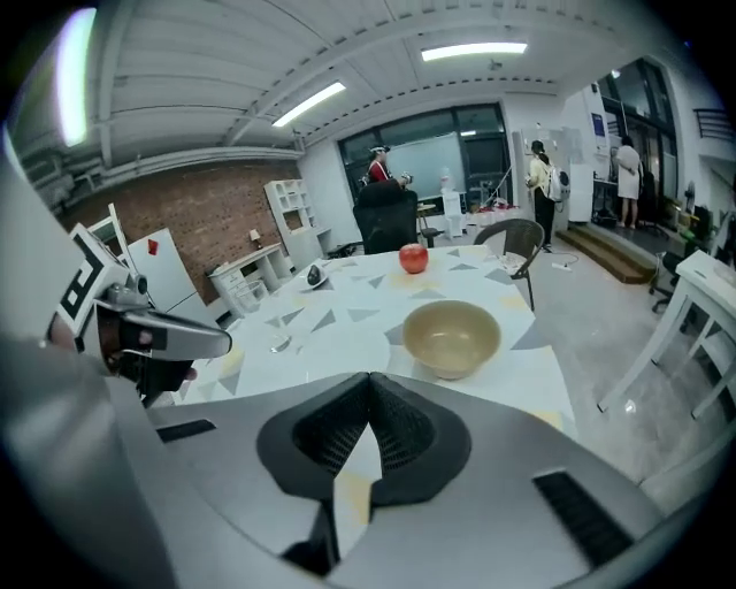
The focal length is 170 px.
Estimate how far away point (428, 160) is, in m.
2.945
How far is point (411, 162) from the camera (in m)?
3.100
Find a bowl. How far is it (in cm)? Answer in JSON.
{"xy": [451, 336], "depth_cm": 22.3}
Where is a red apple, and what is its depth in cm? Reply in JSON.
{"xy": [412, 257], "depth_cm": 42.6}
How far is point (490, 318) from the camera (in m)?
0.196
